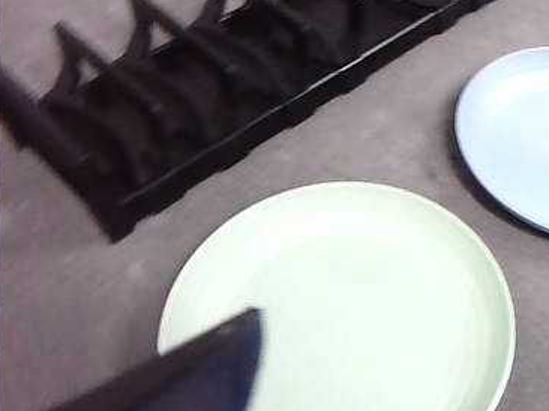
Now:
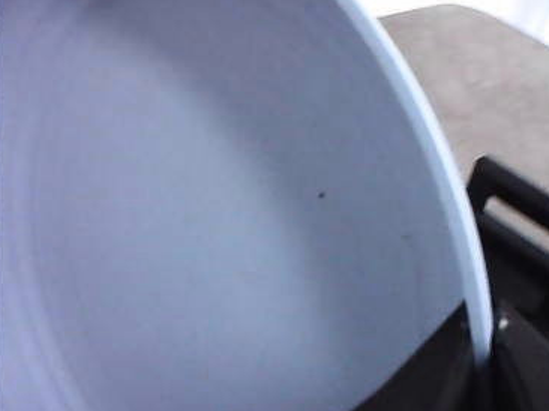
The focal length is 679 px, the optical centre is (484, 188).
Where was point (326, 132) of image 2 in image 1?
out of view
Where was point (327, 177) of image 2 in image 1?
out of view
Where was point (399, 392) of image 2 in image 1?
on the gripper
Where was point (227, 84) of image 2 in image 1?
out of view
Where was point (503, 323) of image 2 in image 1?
on the gripper
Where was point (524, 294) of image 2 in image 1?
out of view
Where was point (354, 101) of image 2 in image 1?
out of view
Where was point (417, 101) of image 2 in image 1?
out of view
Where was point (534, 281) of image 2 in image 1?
out of view
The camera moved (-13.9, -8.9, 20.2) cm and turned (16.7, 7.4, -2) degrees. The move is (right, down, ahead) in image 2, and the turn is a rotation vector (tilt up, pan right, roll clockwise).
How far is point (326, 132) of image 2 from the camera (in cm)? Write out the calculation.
Same point in image 1: out of view, so can't triangulate
Depth by eye ≈ 14.9 cm
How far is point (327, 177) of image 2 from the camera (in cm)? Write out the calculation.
Same point in image 1: out of view, so can't triangulate
Depth by eye ≈ 15.3 cm
